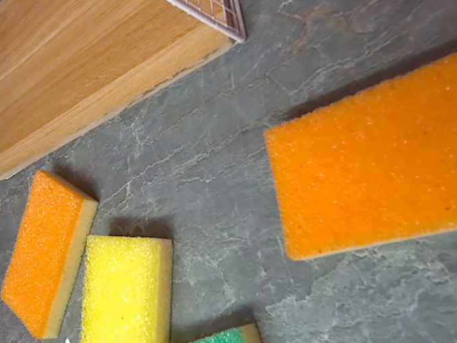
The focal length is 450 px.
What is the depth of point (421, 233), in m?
0.201
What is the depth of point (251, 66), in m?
0.292
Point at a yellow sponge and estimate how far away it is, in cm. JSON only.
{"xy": [127, 264], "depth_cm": 31.1}
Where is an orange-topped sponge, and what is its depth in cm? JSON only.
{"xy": [419, 158], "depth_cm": 20.4}
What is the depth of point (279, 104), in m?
0.276
